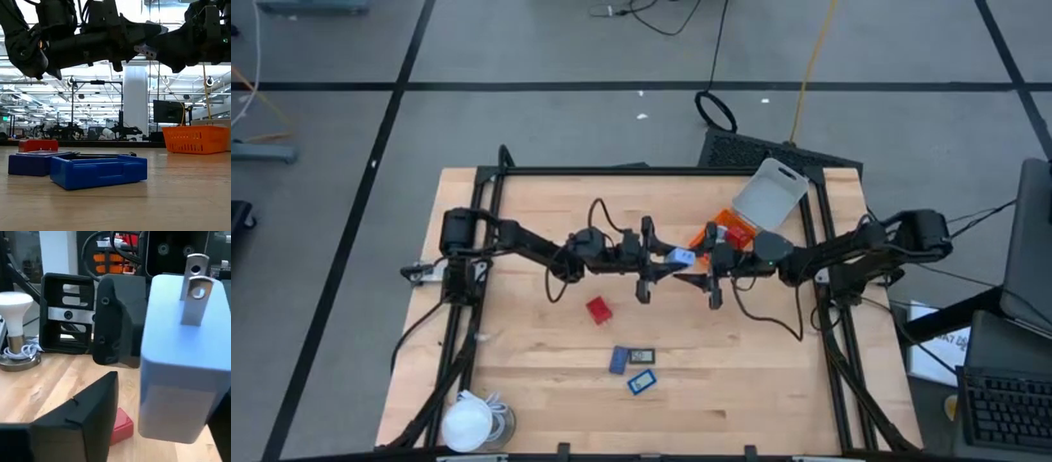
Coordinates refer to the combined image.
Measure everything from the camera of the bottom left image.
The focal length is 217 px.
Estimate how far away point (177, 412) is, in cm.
7.6
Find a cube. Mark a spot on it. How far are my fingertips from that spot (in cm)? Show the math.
Where the fingertips would meet: pixel (158, 379), depth ≈ 10.9 cm
Cube: pixel (190, 348), depth ≈ 6.4 cm
Ahead = object depth - fingertip depth = 6.4 - 10.9 = -4.5 cm
Right of the fingertips ≈ 0.5 cm
Down from the fingertips ≈ -1.7 cm
Total distance = √(ahead² + right² + down²) = √((-4.5)² + 0.5² + (-1.7)²) = 4.8 cm
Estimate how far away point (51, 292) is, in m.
0.160
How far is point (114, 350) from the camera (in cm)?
14.4
